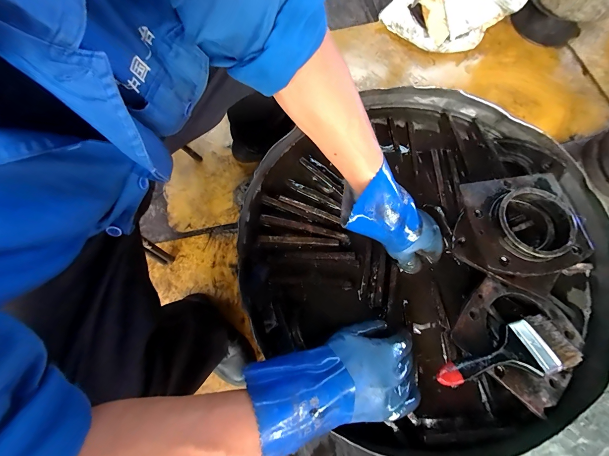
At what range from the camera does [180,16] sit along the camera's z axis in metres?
0.246

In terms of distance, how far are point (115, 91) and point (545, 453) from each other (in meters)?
1.052

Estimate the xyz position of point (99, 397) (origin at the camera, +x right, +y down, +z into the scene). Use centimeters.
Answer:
(-20.5, 16.9, 28.4)

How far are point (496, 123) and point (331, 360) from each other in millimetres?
523

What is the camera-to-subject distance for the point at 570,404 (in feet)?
1.214

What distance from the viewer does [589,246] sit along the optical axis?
404mm

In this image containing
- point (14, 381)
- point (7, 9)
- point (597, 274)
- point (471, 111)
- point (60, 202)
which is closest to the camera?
point (7, 9)

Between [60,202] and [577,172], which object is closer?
[60,202]

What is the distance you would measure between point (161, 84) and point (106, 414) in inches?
12.40

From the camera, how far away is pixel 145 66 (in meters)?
0.260

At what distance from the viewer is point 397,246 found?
1.381ft

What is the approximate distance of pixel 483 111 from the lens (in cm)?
53.3

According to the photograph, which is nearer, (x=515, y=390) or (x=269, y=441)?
(x=269, y=441)

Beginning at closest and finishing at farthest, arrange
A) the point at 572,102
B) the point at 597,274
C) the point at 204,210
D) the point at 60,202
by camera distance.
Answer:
the point at 60,202, the point at 597,274, the point at 204,210, the point at 572,102

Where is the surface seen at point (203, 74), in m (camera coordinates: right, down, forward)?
(-0.110, -0.168, 0.310)

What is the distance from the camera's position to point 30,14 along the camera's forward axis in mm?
140

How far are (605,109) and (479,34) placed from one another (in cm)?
51.0

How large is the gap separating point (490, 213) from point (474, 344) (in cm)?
19.1

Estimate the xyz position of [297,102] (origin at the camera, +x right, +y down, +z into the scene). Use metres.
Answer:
(-0.008, -0.150, 0.340)

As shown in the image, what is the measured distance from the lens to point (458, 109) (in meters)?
0.550

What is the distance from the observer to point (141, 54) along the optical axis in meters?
0.251

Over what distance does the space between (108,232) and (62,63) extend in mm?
301

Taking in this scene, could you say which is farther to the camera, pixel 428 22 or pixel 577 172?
pixel 428 22
